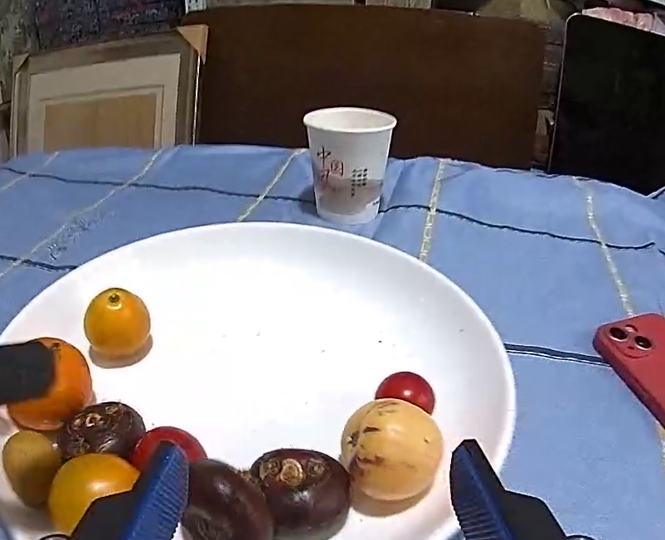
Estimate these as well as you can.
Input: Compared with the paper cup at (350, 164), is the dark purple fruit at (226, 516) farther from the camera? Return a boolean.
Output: False
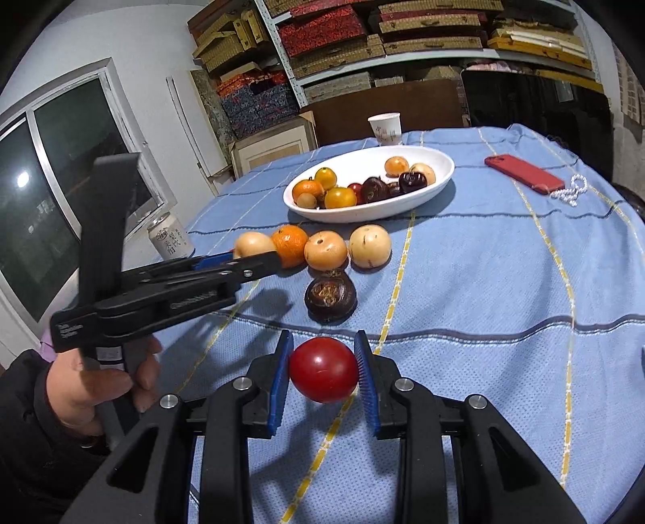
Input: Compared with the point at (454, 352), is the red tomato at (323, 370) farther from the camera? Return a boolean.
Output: False
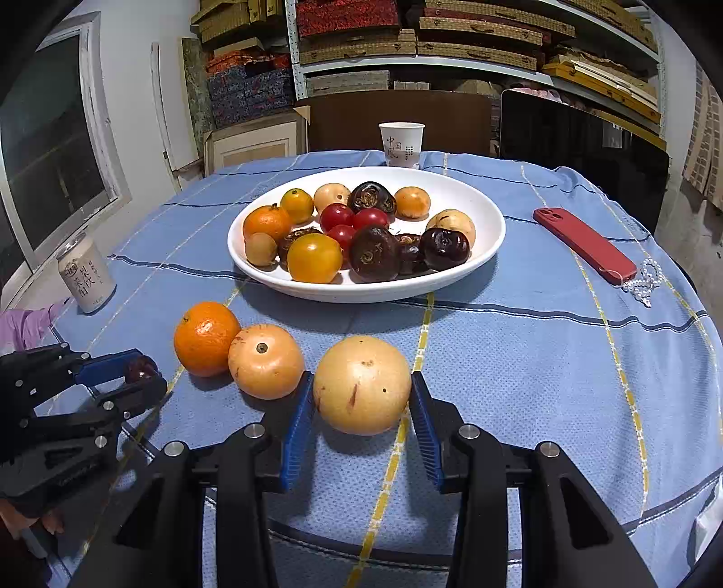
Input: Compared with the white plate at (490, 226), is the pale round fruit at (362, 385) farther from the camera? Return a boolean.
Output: False
